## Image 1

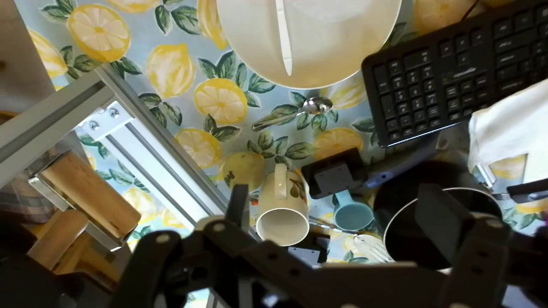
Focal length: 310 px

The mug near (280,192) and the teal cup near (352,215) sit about 17.5cm from each other.
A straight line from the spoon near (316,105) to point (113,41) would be 29.4cm long.
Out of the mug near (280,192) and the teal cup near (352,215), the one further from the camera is the teal cup.
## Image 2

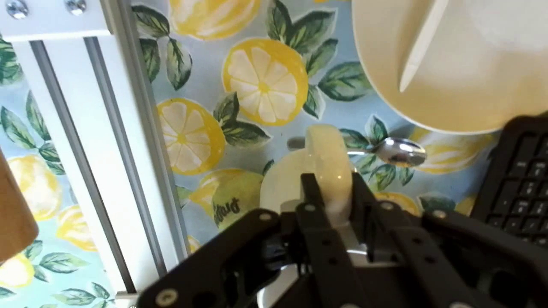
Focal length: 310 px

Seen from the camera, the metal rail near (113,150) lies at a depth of 27.0cm.
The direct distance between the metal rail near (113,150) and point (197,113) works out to 7.8cm.
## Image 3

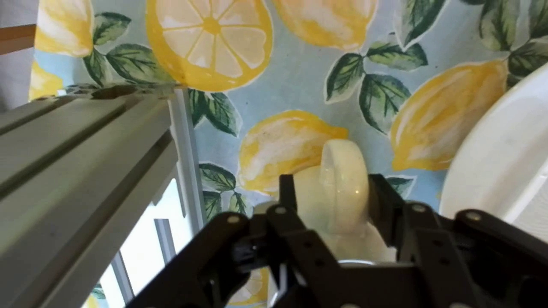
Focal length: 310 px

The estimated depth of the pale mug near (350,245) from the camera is 16.3cm.
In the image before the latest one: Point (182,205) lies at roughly 34.1cm from the camera.
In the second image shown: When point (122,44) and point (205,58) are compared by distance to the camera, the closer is point (122,44).
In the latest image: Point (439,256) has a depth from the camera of 9.0cm.
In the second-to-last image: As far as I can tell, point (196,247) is 37.0cm from the camera.
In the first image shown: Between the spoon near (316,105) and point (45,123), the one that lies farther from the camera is the spoon near (316,105).
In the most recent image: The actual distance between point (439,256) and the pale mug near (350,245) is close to 7.6cm.
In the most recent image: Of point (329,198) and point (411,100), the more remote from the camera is point (411,100).
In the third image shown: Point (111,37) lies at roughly 20.0cm from the camera.
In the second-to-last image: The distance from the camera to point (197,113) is 29.3cm.
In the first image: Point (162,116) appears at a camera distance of 49.2cm.
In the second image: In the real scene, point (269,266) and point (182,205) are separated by 24.1cm, point to point.
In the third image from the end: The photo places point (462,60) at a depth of 39.6cm.
